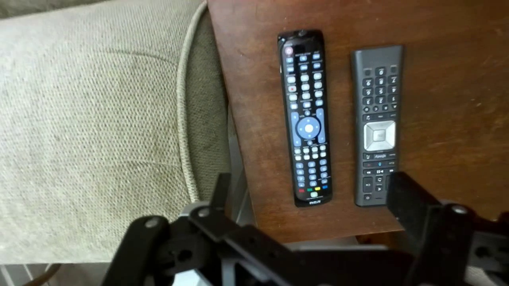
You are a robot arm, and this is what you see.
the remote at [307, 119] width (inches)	1.8
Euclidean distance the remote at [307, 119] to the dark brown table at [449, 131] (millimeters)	171
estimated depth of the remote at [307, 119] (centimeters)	32.6
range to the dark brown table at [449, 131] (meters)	0.343
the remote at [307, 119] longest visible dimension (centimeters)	20.6
